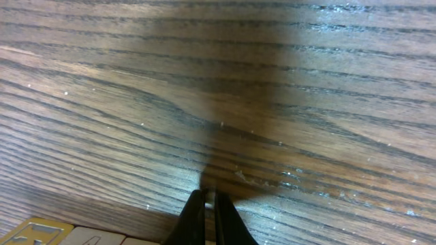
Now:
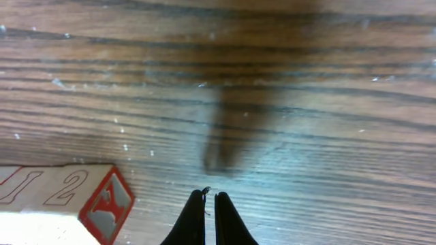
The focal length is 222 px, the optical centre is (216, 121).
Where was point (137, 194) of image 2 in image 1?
out of view
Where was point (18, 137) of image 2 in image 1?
[147, 208]
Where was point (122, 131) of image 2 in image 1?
[274, 227]
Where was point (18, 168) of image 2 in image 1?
[123, 238]
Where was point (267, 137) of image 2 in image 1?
out of view
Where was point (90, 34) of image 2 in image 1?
[303, 147]
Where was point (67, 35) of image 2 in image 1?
[280, 142]
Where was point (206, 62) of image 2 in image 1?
[398, 192]
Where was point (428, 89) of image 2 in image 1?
out of view
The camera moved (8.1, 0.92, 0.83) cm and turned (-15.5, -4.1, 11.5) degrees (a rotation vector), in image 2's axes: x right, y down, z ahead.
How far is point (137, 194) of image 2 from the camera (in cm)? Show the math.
In image 1: out of view, so can't triangulate
Depth by eye: about 12.3 cm
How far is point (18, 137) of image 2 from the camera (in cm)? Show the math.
In image 1: (147, 208)
Lens distortion: small
Without the rotation = (147, 208) rotated by (15.5, 4.1, -11.5) degrees = (179, 153)
Parallax in x = 179 - 18 = 161 px
Pixels from centre = 179 - 216 = -37 px
Depth = (focal length * move right - pixels from centre * move ahead) / parallax = (222 * 8.1 - (-37) * 0.83) / 161 = (1798.2 - (-30.71)) / 161 = 1828.91 / 161 = 11.4 cm
